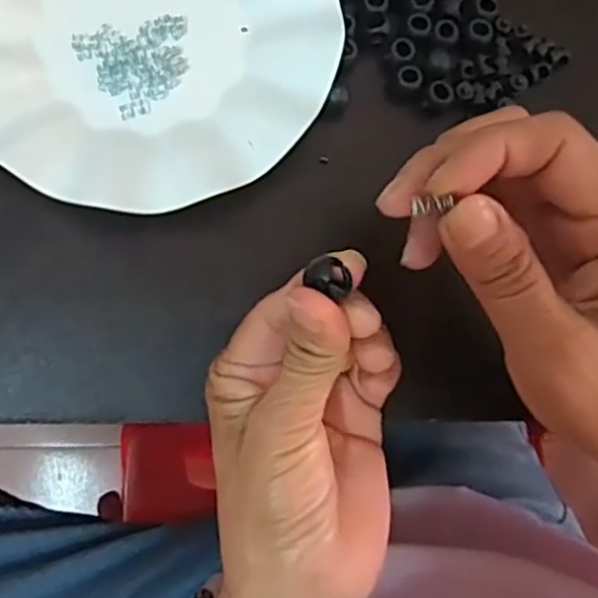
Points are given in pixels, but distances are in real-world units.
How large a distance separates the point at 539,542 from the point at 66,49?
1.152 ft

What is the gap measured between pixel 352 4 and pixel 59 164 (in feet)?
0.539

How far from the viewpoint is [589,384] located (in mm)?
221

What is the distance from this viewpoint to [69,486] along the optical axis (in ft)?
3.145

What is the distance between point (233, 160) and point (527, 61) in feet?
0.509

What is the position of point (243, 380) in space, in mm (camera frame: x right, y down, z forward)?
(-23, 29, 265)

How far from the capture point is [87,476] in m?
0.982

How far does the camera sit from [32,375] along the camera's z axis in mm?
295

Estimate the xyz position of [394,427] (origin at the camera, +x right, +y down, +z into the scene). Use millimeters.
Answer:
(61, 82, 488)

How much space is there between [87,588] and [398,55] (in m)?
0.380

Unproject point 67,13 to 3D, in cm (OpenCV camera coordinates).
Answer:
(-11.3, -13.9, 30.1)

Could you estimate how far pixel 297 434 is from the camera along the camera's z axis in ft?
0.770

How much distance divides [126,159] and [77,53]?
0.061 meters

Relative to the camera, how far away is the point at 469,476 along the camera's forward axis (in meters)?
0.483

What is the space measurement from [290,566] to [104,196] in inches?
6.29

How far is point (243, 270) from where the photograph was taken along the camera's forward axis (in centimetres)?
32.6

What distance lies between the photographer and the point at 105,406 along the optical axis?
0.302m

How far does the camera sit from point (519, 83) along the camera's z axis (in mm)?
331
